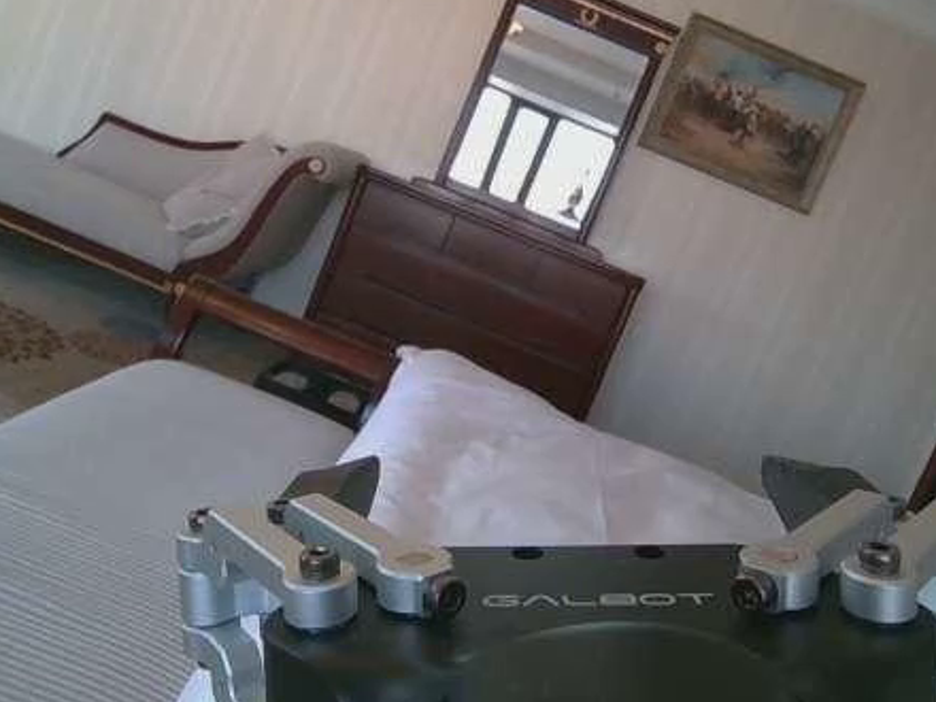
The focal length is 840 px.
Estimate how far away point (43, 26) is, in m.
3.539
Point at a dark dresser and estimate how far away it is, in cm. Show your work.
Position in the image: (430, 269)
Edges: (336, 238), (616, 346)
Size in pixels = √((616 − 336)² + (346 − 238)²) = 300 px
Actual size ≈ 113.1 cm
Distance from the camera = focal length × actual size / size in pixels = 840 × 113.1 / 300 = 316.7 cm
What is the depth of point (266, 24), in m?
3.545
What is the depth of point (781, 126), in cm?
358.0
